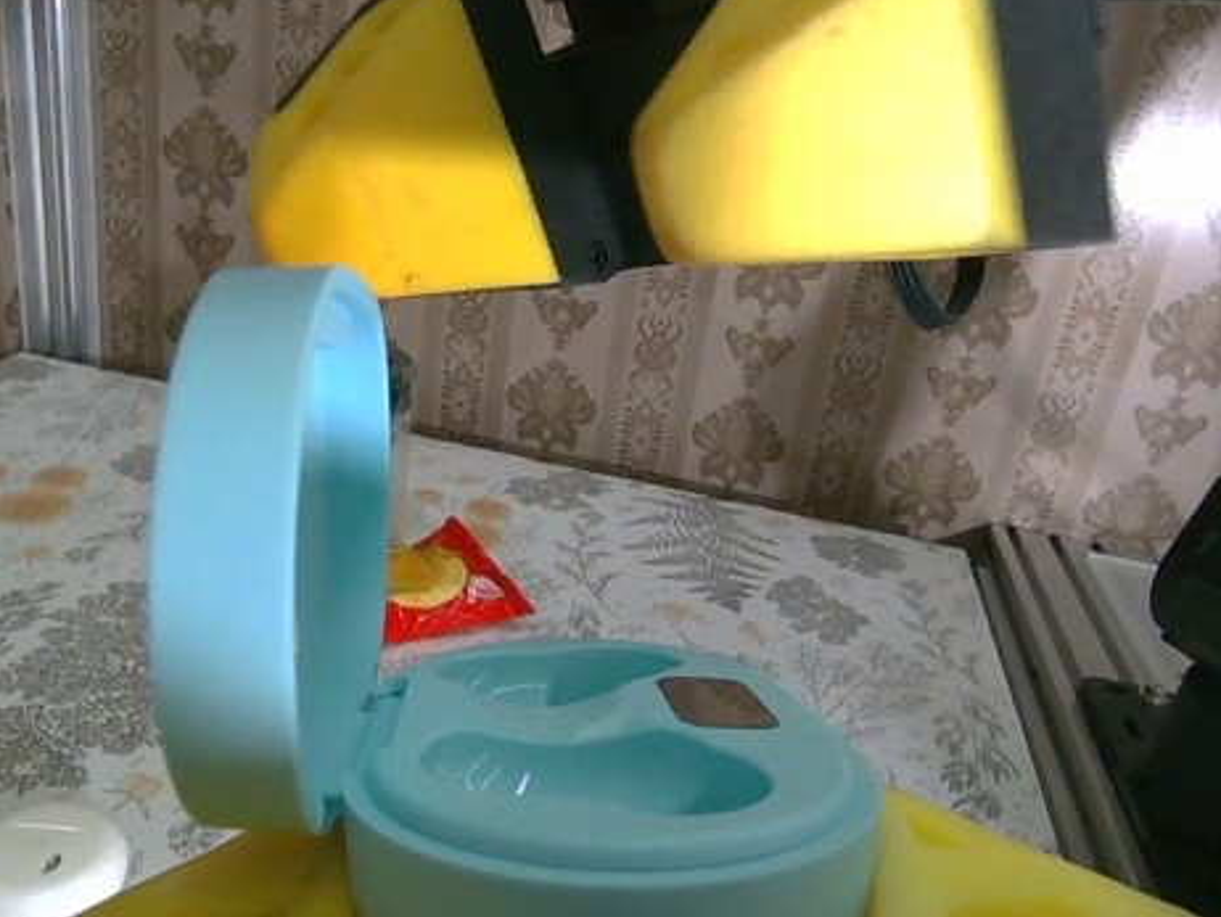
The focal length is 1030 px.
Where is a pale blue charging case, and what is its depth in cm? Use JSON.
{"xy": [617, 841], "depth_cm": 6.0}
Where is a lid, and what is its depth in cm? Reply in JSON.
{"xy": [268, 532], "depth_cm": 5.5}
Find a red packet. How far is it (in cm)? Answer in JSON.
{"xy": [450, 590], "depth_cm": 50.4}
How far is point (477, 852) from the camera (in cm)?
6.1
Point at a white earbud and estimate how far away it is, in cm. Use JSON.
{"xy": [46, 862], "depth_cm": 31.5}
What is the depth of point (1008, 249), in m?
0.110
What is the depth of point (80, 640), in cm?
45.6
